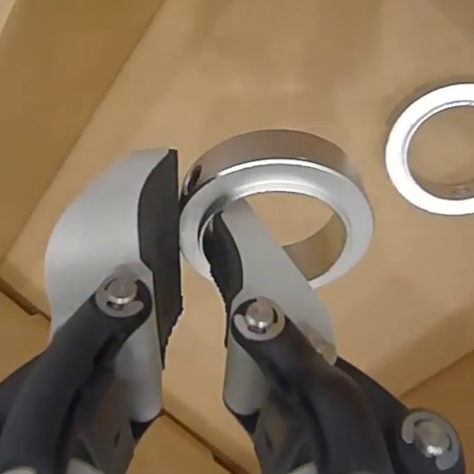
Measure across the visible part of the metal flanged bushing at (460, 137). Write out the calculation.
Physical span ~ 4.9 cm
Edges: (460, 83), (460, 214)
Span in the image = 214 - 83 = 131 px
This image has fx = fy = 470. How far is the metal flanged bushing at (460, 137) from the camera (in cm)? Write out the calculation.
Depth = focal length * physical span / span in the image = 470 * 4.9 / 131 = 17.6 cm
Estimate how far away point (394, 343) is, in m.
0.216
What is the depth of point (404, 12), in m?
0.166
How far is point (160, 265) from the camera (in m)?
0.106
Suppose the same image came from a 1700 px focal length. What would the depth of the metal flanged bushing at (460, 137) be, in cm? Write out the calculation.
Depth = focal length * physical span / span in the image = 1700 * 4.9 / 131 = 63.6 cm
